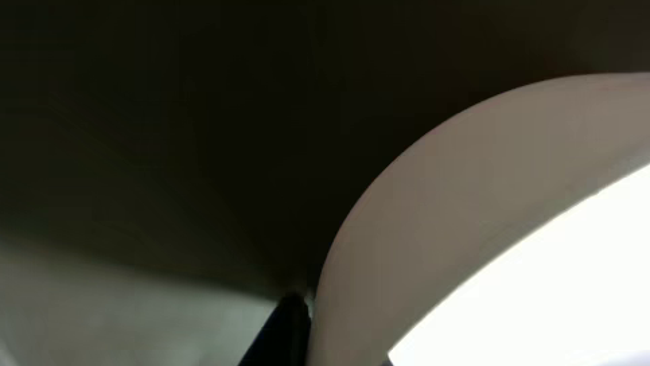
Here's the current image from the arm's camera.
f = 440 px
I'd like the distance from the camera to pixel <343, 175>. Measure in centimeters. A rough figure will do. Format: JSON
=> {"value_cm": 9}
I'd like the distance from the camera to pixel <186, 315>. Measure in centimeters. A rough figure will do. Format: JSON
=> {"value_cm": 10}
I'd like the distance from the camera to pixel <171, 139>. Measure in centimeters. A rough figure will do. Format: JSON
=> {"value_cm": 8}
